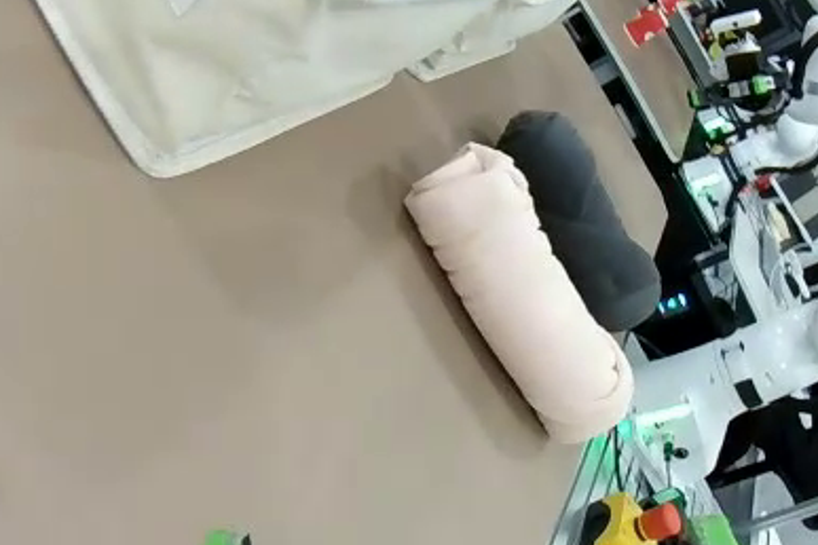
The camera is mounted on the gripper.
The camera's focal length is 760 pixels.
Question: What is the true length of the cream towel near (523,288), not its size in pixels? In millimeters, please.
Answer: 214 mm.

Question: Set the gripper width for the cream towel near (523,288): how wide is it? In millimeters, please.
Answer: 72 mm.

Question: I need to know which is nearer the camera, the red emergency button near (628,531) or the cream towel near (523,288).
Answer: The cream towel.

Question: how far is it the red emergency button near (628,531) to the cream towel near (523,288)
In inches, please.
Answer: 16.8 in.

